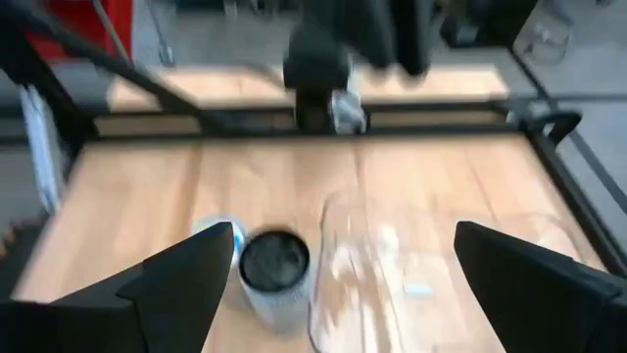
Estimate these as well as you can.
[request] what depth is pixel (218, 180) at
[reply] 46.8 cm
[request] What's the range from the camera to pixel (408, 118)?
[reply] 55.9 cm
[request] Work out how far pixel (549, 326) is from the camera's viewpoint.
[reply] 6.9 cm
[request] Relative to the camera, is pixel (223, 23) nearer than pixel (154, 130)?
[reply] No
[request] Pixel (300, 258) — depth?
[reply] 23.9 cm
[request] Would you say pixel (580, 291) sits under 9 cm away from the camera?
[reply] Yes
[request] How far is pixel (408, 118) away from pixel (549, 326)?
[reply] 52.2 cm
